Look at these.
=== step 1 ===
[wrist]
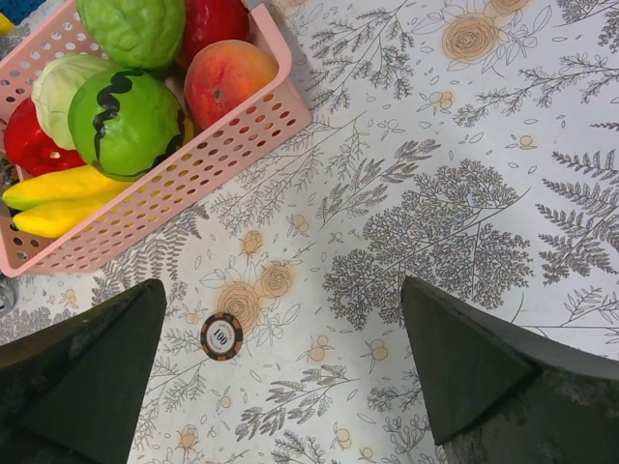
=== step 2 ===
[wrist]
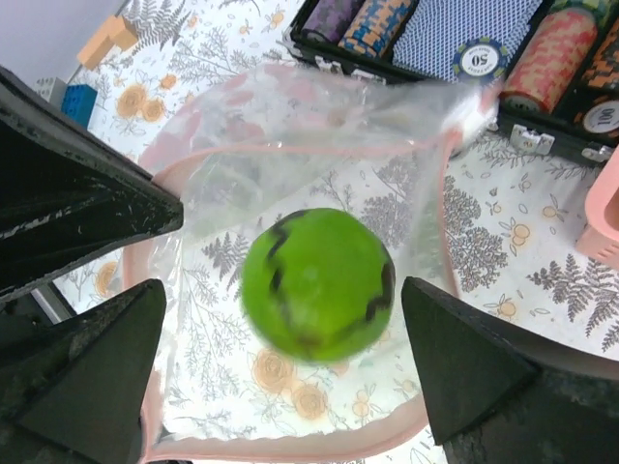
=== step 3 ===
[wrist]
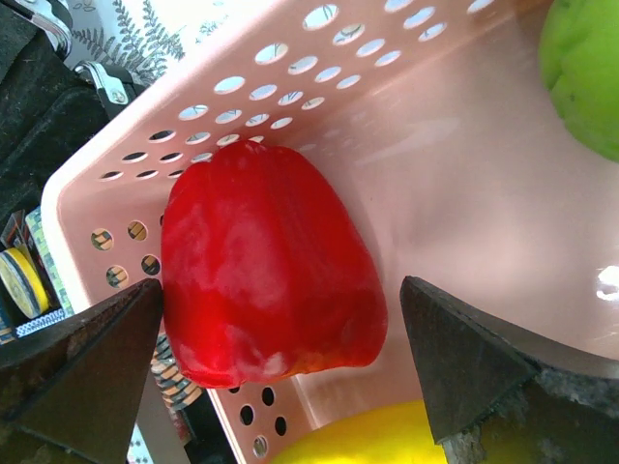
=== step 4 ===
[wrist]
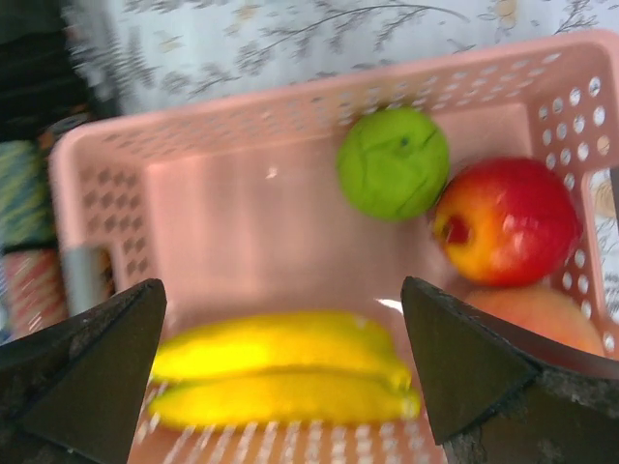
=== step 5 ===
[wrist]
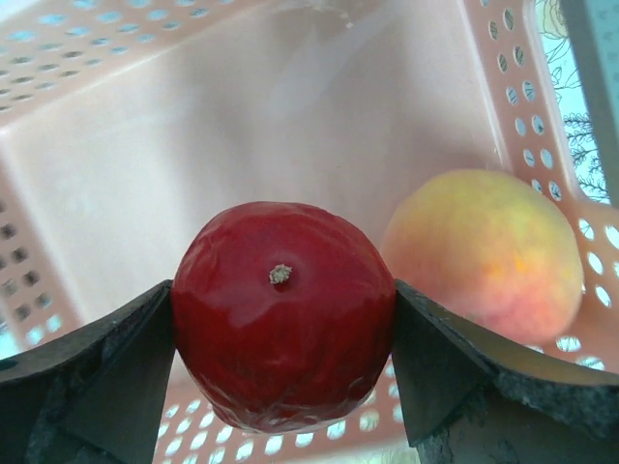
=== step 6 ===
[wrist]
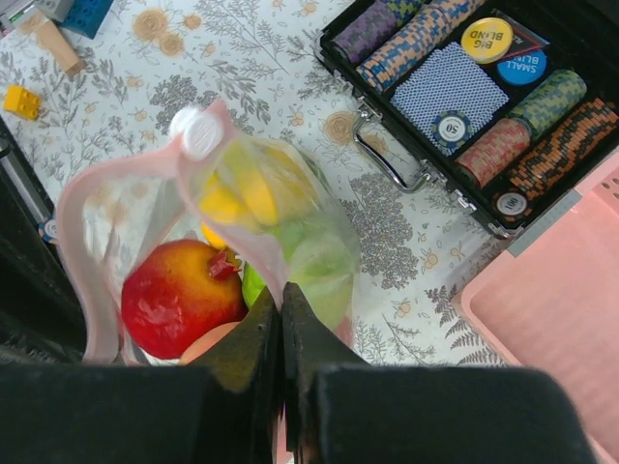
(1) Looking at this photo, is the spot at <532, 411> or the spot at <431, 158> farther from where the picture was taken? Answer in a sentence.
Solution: The spot at <431, 158>, it's more distant.
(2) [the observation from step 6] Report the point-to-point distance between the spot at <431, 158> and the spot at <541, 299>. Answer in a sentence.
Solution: The distance is about 18.9 cm.
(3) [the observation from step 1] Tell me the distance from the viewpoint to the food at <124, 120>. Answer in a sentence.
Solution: Its depth is about 26.9 cm.
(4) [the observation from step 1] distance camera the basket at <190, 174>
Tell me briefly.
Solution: Close to 33.0 cm.
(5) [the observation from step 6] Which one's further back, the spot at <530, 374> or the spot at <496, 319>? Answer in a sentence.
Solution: The spot at <496, 319> is further away.
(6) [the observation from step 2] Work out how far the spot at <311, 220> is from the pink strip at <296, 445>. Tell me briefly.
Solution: ~22.8 cm
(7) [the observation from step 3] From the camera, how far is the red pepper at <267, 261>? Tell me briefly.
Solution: Around 12.9 cm.
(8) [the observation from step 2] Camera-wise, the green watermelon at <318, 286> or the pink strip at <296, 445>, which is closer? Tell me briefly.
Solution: The green watermelon.
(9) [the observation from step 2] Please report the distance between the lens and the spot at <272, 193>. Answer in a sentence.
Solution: The spot at <272, 193> sits about 40.4 cm away.
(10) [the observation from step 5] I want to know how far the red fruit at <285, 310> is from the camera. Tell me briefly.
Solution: Roughly 10.5 cm from the viewpoint.
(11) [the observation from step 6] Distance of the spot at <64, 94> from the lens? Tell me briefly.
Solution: Maybe 51.4 cm.
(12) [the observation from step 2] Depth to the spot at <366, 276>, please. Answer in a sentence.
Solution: Its depth is about 19.1 cm.
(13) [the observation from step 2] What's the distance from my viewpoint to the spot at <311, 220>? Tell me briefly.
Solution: Maybe 19.8 cm.
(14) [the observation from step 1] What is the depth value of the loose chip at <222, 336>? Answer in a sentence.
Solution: It's about 34.7 cm away.
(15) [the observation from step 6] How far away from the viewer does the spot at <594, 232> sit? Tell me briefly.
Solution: Somewhere near 45.3 cm.
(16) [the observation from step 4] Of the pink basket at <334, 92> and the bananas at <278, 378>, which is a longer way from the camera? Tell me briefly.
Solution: Probably the bananas.
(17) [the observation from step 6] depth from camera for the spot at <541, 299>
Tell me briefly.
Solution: Somewhere near 44.7 cm.
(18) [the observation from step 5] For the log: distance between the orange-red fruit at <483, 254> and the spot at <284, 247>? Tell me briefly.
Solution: roughly 8.4 cm
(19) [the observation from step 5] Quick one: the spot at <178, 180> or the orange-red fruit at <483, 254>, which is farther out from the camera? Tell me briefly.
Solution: The spot at <178, 180>, by depth.
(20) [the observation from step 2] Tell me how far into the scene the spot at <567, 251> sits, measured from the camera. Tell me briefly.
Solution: About 31.4 cm.
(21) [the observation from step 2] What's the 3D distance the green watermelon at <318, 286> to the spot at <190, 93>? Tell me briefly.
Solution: roughly 37.2 cm
